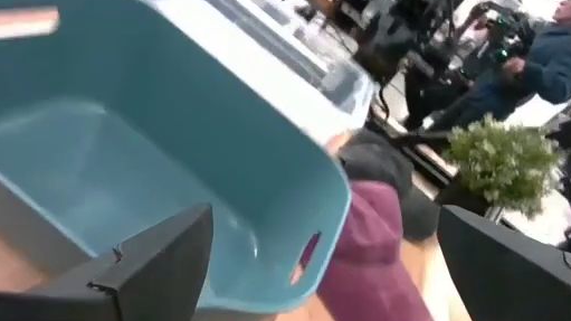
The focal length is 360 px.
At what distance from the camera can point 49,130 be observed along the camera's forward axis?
1.074 feet

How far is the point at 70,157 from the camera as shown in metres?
0.32

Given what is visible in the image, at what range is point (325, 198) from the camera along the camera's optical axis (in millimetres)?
316

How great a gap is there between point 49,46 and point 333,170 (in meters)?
0.26

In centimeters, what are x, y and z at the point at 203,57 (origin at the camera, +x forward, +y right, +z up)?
(33.6, -7.5, 9.4)

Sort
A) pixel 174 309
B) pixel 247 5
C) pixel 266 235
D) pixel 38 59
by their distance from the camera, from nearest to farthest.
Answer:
pixel 174 309 < pixel 38 59 < pixel 266 235 < pixel 247 5

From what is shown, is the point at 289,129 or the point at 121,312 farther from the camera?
the point at 289,129

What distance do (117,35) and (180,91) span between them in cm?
7.1

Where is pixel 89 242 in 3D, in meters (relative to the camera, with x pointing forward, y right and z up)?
(0.282, -0.149, -0.062)

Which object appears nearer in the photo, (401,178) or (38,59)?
(38,59)

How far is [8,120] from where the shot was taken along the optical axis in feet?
1.00

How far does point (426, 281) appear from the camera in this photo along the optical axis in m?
0.47

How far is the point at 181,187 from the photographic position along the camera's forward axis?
1.212 feet

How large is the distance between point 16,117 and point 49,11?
0.310ft

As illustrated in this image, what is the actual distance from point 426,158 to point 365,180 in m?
0.34

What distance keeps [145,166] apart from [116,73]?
92mm

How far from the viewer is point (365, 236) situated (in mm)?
376

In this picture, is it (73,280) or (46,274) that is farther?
(46,274)

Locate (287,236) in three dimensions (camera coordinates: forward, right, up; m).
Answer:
(0.344, 0.002, -0.072)

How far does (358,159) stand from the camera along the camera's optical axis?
53.1cm

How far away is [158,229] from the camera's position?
0.281 ft

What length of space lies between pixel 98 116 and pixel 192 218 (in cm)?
32.4

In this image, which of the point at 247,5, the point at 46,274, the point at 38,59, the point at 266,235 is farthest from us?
the point at 247,5
